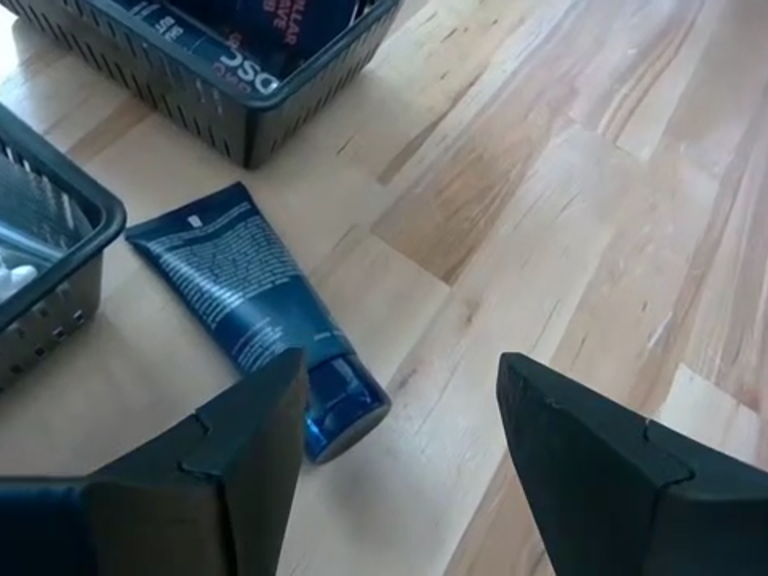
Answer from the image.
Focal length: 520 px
Sorting the image centre and the blue tube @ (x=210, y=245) by x ascending, which comes first, the object or the centre?
=> the object
Suppose the picture is shown in a mirror. Does the blue tube then appear on the right?
=> yes
